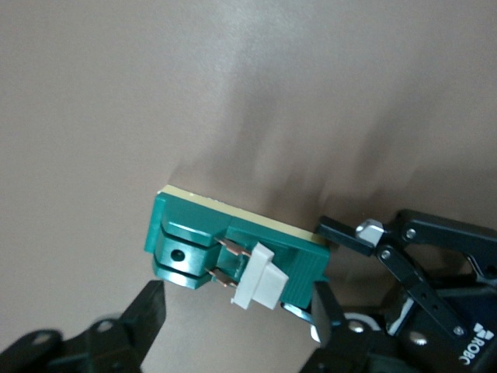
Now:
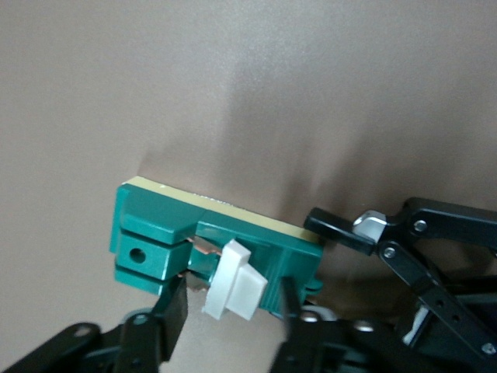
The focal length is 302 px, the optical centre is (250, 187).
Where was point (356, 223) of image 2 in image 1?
[358, 230]
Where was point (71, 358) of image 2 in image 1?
on the gripper
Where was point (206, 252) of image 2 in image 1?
[237, 253]
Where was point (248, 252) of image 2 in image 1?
[272, 254]
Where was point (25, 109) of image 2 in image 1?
[67, 123]
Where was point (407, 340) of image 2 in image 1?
[395, 326]
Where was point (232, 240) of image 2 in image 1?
[258, 243]
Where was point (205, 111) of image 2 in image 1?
[232, 131]
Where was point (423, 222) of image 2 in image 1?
[413, 231]
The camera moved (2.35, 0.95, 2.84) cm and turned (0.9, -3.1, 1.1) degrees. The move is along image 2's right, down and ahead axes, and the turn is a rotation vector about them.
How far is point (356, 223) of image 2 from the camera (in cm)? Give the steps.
Match in image 1: (358, 230)
Lens distortion: small
Corrected for the turn = (358, 230) rotated by (-0.9, 3.1, -1.1) degrees = (378, 234)
Disparity in x = 378 - 356 = 22 px
Pixels from centre = 378 - 250 = 128 px
Depth = (focal length * move right - pixels from centre * move ahead) / disparity = (302 * 2.35 - 128 * 2.84) / 22 = (709.7 - 363.52) / 22 = 346.18 / 22 = 15.7 cm
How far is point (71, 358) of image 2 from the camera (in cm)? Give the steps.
Match in image 1: it moves with the camera, so can't triangulate
Estimated depth ~ 9.4 cm
